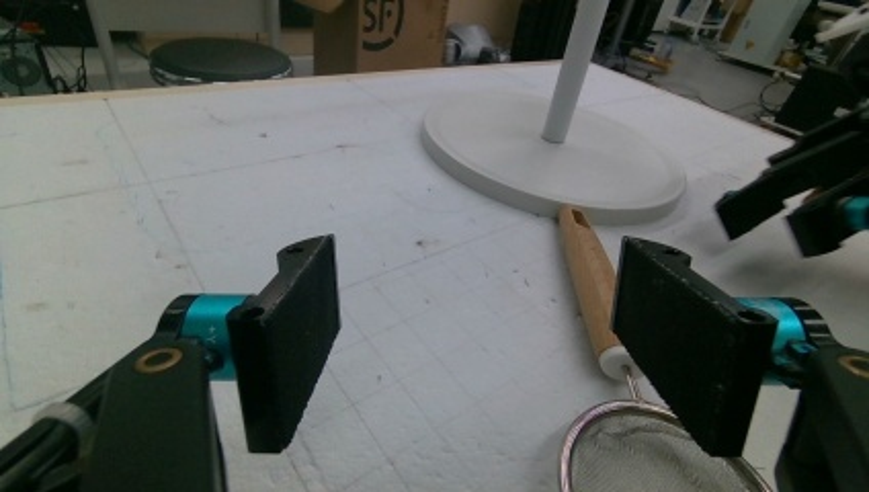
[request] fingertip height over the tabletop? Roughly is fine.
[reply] Approx. 0.07 m
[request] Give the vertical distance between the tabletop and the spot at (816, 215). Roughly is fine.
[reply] Approx. 0.06 m
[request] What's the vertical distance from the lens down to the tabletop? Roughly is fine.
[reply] Approx. 0.15 m
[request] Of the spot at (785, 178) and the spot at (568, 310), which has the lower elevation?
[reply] The spot at (568, 310)
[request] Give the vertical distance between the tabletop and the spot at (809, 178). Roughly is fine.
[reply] Approx. 0.06 m
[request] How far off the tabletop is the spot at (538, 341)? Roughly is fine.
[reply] Approx. 0.00 m
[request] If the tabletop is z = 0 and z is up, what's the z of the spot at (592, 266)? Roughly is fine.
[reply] Approx. 0.02 m
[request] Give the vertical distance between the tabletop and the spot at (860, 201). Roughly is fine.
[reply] Approx. 0.07 m
